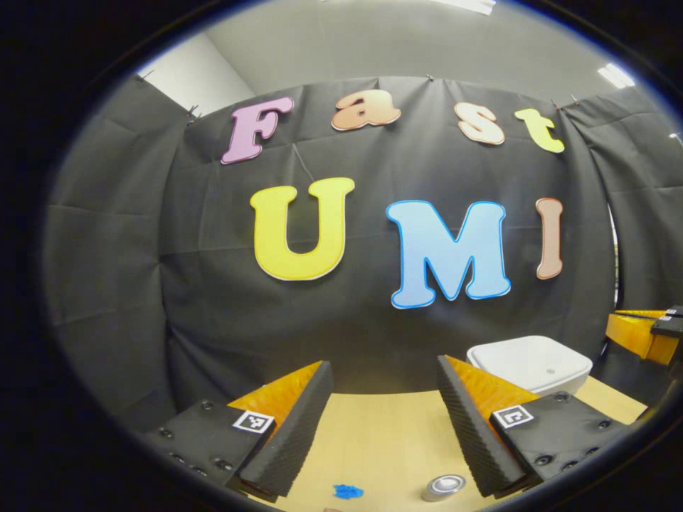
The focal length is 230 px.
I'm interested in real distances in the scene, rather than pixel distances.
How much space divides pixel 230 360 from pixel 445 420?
770 mm

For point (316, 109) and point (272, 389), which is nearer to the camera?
point (272, 389)

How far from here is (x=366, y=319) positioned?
0.644 m

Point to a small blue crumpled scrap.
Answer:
(348, 491)

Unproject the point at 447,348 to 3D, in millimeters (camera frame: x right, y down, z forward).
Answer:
(322, 330, 599)

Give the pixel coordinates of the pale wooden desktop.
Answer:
(380, 441)

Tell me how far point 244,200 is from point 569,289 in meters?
1.275

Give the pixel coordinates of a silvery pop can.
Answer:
(444, 486)

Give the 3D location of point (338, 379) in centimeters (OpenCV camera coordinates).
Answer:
(-2.7, 45.9, 65.1)

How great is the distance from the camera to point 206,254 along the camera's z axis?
73.9 centimetres

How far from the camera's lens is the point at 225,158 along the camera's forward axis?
0.795m

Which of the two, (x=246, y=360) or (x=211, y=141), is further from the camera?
(x=211, y=141)

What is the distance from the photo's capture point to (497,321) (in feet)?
1.898

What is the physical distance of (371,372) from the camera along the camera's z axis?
63.6 cm

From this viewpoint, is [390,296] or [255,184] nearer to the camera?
[390,296]

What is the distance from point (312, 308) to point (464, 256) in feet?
1.598

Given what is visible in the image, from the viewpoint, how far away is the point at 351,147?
27.64 inches

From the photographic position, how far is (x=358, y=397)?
64.0 centimetres

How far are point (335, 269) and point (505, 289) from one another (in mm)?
538

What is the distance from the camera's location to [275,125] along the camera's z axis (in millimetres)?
782
